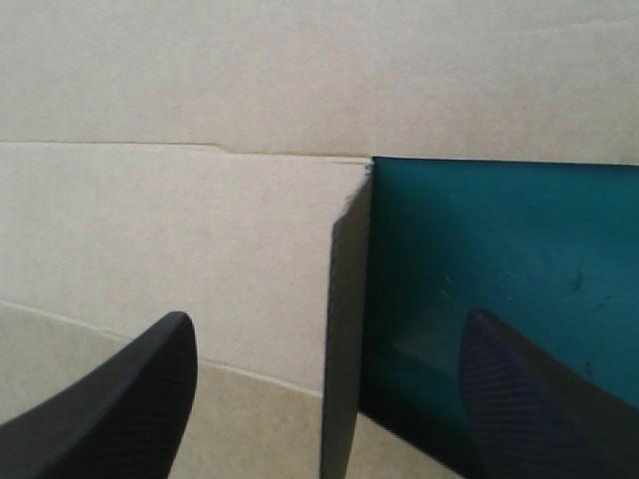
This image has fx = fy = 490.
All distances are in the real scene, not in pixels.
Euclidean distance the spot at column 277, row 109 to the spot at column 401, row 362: 12 centimetres
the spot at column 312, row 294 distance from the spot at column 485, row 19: 13 centimetres
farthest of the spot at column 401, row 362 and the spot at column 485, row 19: the spot at column 401, row 362
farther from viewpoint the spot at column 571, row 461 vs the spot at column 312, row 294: the spot at column 312, row 294
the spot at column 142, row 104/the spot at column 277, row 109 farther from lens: the spot at column 142, row 104
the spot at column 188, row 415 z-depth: 12 centimetres
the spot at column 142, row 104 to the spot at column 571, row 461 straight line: 25 centimetres
